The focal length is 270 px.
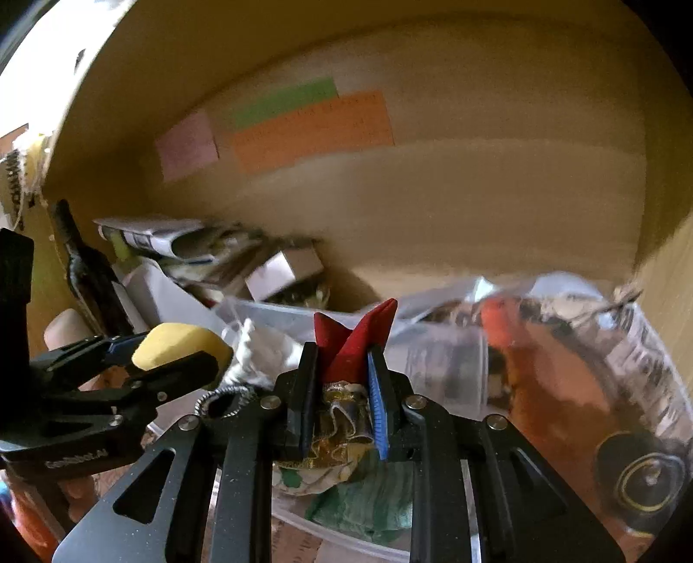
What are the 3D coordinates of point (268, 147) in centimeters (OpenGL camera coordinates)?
(-8.9, 17.3, -29.1)

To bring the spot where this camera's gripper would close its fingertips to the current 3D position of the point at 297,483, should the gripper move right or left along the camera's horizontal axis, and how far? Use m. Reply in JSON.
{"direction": "left", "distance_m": 0.026}

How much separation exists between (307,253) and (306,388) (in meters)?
0.259

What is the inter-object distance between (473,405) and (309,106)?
31.4 cm

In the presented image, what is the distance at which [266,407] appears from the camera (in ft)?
0.254

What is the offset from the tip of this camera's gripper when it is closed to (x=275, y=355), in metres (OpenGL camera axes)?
(-0.058, -0.024, -0.096)

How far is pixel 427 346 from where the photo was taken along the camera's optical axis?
26.2cm

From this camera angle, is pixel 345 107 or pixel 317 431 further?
pixel 345 107

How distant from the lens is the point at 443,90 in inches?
7.61

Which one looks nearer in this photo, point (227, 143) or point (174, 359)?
point (174, 359)

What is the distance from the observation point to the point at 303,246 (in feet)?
1.082

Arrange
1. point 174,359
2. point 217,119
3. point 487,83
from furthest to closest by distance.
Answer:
point 217,119
point 487,83
point 174,359

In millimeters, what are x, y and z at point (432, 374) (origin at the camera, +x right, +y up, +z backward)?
(89, -84, -237)

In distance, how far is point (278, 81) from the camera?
236mm

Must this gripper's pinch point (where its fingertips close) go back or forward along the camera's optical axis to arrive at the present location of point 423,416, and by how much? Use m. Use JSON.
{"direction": "back", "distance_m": 0.056}

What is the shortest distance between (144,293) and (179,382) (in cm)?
24.5

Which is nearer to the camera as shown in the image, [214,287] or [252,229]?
[214,287]

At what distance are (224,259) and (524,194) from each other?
34.2 centimetres

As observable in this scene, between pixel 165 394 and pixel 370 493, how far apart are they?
0.387ft

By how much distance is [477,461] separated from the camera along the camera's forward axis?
0.199ft

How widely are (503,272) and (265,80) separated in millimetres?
364

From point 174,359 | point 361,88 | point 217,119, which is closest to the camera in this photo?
point 174,359

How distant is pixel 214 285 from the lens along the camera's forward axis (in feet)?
0.964

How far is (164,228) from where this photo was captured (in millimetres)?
274

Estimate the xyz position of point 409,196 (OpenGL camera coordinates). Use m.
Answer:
(0.075, 0.098, -0.272)

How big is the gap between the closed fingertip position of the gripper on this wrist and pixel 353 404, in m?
0.036

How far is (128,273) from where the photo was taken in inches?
10.69
